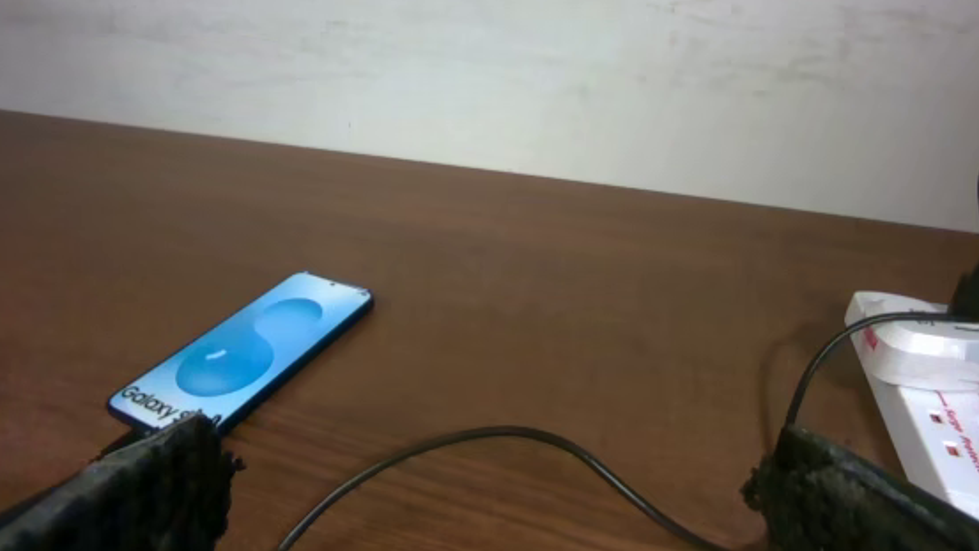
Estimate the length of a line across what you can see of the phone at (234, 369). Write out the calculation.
True span ≈ 15.7 cm
Opposite edges: (145, 429), (358, 287)
Span in the image = √((358 − 145)² + (429 − 287)²) = 256 px
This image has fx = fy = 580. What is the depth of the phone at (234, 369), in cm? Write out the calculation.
Depth = focal length × true span ÷ span in the image = 580 × 15.7 ÷ 256 = 35.6 cm
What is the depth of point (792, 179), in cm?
57.3
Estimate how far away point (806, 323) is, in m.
0.415
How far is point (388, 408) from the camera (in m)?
0.331
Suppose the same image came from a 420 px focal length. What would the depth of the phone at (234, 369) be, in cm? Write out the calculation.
Depth = focal length × true span ÷ span in the image = 420 × 15.7 ÷ 256 = 25.8 cm
